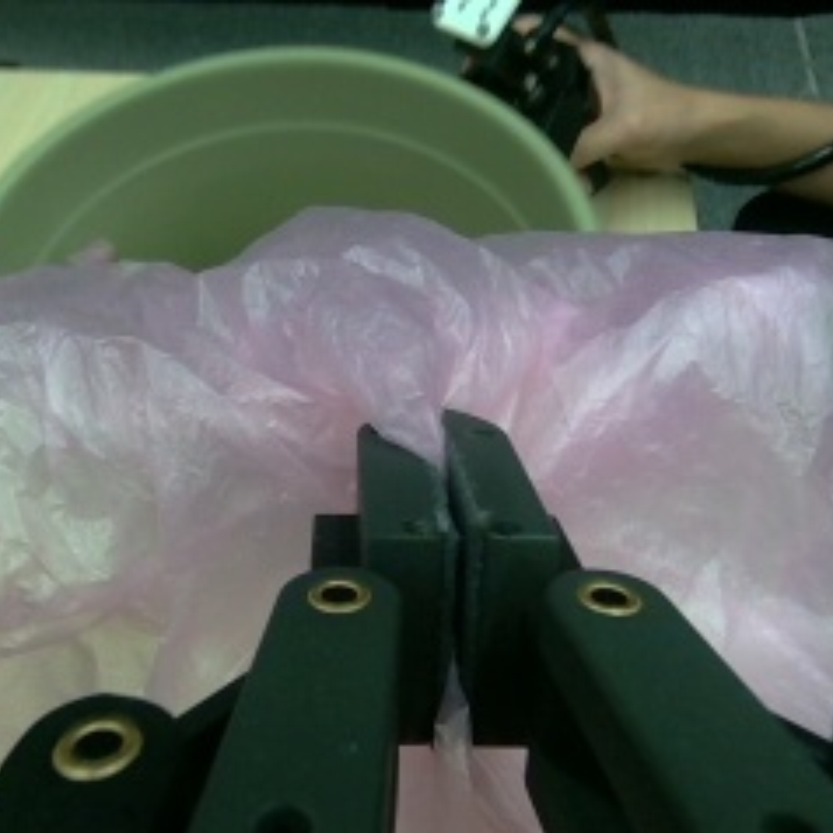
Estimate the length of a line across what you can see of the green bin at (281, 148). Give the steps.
Actual size ≈ 19.6 cm
Edge pixels: (2, 180), (535, 128)
Size in pixels = √((535 - 2)² + (180 - 128)²) = 536 px
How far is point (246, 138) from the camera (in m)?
0.32
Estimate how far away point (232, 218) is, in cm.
34.1
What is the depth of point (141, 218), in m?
0.32
